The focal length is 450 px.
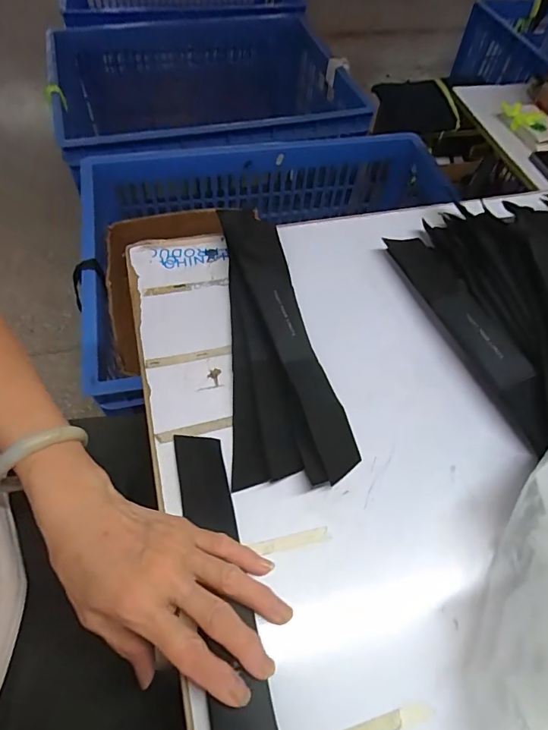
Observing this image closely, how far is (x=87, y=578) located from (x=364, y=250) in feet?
1.328

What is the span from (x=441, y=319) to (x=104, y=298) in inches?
24.20

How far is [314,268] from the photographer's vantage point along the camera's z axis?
1.587 feet

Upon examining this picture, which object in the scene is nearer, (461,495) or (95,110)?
(461,495)

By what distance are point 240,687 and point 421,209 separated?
19.42 inches

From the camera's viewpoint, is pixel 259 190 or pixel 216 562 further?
pixel 259 190

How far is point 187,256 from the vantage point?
0.473 metres

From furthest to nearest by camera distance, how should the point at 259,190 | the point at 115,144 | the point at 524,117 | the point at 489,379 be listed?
the point at 259,190
the point at 115,144
the point at 524,117
the point at 489,379

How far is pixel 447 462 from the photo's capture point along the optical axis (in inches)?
14.43

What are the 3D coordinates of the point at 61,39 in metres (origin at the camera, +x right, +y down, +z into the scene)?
(-0.642, -0.985, 1.348)

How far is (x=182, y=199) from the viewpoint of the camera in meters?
1.138

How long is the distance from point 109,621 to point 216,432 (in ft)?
0.488

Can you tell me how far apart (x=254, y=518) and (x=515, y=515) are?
19.2cm

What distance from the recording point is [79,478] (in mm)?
299

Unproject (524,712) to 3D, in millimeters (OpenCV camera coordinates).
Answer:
(140, 194, 248)

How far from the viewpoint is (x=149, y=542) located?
28.4cm

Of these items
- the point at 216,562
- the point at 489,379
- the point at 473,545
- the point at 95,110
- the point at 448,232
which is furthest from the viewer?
the point at 95,110

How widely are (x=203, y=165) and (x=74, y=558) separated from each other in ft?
3.287

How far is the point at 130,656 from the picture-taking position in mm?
281

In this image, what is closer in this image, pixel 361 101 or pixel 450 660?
pixel 450 660

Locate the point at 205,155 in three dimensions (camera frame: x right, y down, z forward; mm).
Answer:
(-163, -495, 1054)

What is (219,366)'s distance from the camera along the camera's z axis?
40.3cm

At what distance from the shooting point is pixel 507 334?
404mm
